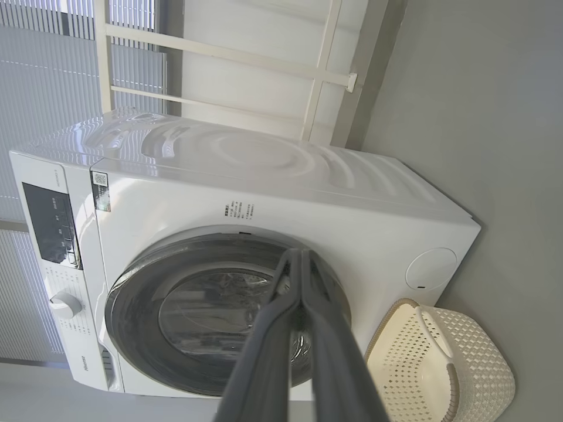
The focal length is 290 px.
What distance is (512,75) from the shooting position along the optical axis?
0.494 m

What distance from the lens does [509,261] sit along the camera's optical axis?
0.465 meters

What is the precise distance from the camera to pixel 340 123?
46.73 inches

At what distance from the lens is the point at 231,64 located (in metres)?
1.061

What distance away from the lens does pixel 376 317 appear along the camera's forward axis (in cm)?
62.1

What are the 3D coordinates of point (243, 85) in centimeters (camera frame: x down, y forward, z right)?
(-48.1, 110.0, -14.4)

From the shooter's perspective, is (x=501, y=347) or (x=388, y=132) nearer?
(x=501, y=347)

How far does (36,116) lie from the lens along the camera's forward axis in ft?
3.545

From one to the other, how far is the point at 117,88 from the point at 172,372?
868 mm

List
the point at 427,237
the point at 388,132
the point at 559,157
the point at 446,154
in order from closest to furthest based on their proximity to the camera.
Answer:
the point at 559,157 < the point at 427,237 < the point at 446,154 < the point at 388,132

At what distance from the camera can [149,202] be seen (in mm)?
436

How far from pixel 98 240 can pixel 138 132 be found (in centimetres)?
21.6

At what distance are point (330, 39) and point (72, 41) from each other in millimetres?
908

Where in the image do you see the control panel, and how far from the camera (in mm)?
(51,223), 453 mm

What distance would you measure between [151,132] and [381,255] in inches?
19.46

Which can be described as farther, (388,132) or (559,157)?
(388,132)

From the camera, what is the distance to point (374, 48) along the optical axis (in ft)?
3.361

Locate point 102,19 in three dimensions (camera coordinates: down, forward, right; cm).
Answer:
(-55.9, 82.7, -52.1)
